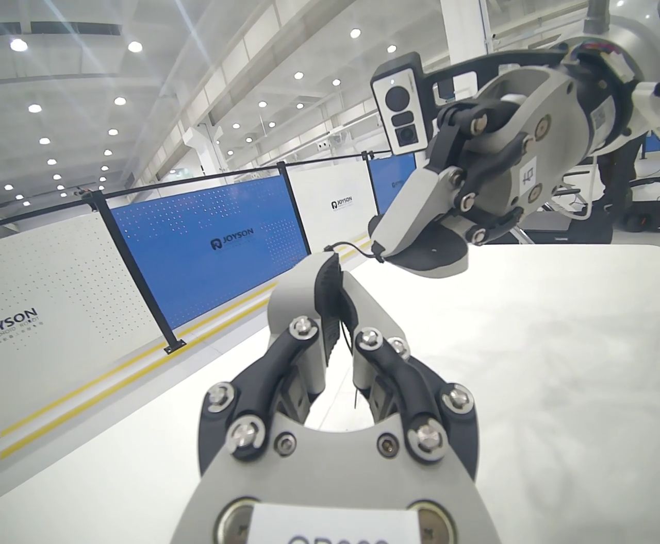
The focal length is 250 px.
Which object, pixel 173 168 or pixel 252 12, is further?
pixel 173 168

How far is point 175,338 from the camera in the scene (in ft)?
5.835

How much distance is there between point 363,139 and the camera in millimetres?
5331

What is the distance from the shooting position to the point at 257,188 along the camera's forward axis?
2209 millimetres

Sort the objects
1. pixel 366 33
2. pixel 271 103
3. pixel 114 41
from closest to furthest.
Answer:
1. pixel 114 41
2. pixel 366 33
3. pixel 271 103

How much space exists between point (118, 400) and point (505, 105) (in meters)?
2.098

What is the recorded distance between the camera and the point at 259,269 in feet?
7.537

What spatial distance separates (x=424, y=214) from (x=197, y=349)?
6.628ft

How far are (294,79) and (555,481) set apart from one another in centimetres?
650.1

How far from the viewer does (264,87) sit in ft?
16.747

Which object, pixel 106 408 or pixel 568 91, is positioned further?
pixel 106 408

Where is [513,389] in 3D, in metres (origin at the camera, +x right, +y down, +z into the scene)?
(0.175, 0.116, 0.234)

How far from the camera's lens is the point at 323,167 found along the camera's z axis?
285.1 centimetres

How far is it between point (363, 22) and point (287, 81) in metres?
1.796

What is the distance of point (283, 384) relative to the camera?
2.98 inches

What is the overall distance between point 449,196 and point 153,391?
187.9cm

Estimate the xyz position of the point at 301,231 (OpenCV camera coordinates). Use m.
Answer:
(-0.355, -0.440, 2.604)

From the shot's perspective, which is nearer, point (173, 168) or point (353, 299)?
point (353, 299)

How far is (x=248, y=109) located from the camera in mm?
5554

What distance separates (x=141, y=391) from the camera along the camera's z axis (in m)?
1.443

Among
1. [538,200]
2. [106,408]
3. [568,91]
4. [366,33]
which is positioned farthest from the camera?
[366,33]

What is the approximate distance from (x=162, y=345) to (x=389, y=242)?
2177mm

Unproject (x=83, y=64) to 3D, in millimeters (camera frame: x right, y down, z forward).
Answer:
(-3902, -3220, 3335)
